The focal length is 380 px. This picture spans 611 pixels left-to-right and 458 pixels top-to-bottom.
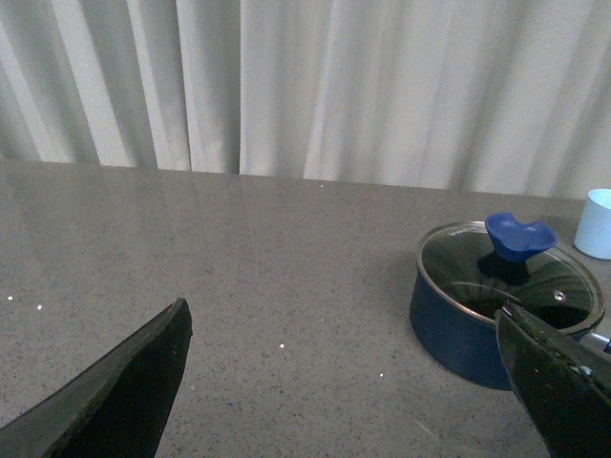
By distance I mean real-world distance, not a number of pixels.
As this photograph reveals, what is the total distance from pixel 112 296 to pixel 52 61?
1.763 ft

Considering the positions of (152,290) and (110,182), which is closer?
(152,290)

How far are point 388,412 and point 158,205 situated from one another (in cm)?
50.6

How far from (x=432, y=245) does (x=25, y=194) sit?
27.89 inches

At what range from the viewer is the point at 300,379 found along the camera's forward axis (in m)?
0.360

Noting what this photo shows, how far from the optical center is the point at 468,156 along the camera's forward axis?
2.337ft

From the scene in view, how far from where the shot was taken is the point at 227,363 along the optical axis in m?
0.374

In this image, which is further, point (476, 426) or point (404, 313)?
point (404, 313)

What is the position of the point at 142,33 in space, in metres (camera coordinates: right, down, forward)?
(-0.263, -0.325, 0.612)

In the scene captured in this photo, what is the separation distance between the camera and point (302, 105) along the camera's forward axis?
0.688 m

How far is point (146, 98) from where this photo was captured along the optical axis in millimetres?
679

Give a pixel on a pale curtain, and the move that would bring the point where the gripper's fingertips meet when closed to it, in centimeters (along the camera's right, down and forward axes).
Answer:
(382,86), offset (12.6, -27.8, 55.7)

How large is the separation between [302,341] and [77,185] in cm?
57.6

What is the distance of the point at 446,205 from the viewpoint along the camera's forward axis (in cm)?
67.4

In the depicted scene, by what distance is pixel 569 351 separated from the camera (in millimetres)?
78

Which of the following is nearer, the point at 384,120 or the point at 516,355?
the point at 516,355

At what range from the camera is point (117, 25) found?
650mm

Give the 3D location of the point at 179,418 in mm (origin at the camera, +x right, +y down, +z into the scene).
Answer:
(-107, 157, 323)
